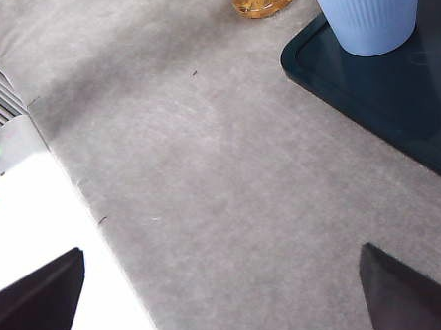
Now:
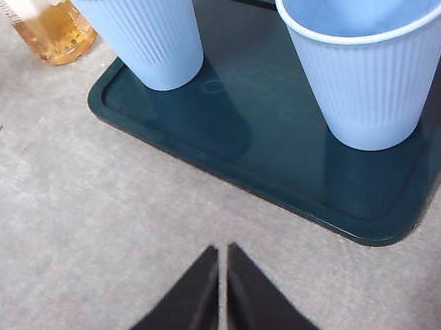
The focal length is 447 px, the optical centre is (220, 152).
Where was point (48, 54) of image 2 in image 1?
[248, 5]
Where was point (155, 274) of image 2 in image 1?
[327, 242]
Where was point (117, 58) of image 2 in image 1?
[317, 18]
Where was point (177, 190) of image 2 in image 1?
[362, 163]
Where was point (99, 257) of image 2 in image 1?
[273, 212]
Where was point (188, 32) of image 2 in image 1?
out of view
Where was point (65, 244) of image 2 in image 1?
[241, 192]
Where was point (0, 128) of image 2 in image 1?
[194, 73]
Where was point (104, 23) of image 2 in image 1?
out of view
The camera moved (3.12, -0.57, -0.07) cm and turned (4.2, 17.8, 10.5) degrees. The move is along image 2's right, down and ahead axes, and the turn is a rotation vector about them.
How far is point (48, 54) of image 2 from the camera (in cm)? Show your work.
In image 1: (248, 5)
Lens distortion: small
Corrected for the turn = (248, 5) rotated by (-4.2, -17.8, -10.5) degrees = (83, 46)
Parallax in x = 83 - 48 = 35 px
Pixels from centre = 83 - 220 = -137 px
Depth = (focal length * move right - pixels from centre * move ahead) / parallax = (447 * 3.12 - (-137) * (-0.07)) / 35 = (1394.64 - 9.59) / 35 = 1385.05 / 35 = 39.6 cm
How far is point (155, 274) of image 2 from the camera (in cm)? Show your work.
In image 1: (327, 242)
Lens distortion: small
Corrected for the turn = (327, 242) rotated by (-4.2, -17.8, -10.5) degrees = (205, 265)
Parallax in x = 205 - 155 = 50 px
Pixels from centre = 205 - 220 = -15 px
Depth = (focal length * move right - pixels from centre * move ahead) / parallax = (447 * 3.12 - (-15) * (-0.07)) / 50 = (1394.64 - 1.05) / 50 = 1393.59 / 50 = 27.9 cm
